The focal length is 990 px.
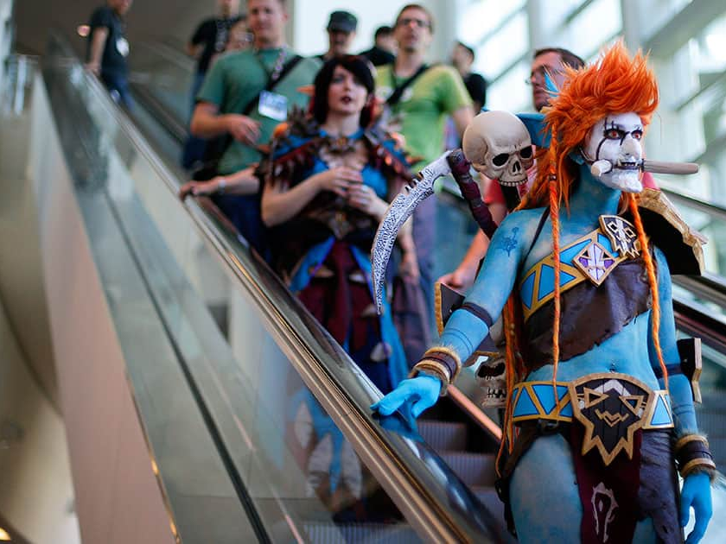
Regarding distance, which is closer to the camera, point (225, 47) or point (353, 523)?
point (353, 523)

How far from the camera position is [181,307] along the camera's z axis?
14.7 ft

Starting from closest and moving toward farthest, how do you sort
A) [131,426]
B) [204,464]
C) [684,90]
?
[204,464], [131,426], [684,90]

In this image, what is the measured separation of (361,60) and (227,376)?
128 cm

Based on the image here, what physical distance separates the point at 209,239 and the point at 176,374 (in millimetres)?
620

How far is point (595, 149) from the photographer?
2135 mm

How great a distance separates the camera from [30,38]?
18.4 meters

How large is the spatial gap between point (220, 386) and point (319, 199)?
0.77m

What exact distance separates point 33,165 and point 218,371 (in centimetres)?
649

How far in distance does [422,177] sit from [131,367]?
9.03 ft

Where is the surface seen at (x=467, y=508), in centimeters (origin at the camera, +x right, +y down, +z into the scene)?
(18, 42, 175)

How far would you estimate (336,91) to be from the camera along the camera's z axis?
3.65m

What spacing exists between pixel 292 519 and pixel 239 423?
2.42ft

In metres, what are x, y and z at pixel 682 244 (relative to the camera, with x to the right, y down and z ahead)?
(0.73, -0.06, 2.26)

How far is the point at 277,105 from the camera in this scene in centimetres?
477

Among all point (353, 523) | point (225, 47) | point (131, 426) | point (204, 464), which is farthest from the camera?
point (225, 47)

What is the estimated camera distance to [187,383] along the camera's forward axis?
3.98 metres

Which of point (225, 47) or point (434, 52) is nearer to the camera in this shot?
point (225, 47)

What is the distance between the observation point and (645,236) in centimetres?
220

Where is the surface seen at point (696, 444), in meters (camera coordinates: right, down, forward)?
(0.69, 0.36, 2.05)

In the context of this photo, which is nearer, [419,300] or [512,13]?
[419,300]

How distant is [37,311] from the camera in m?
11.9

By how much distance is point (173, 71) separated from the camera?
1038cm
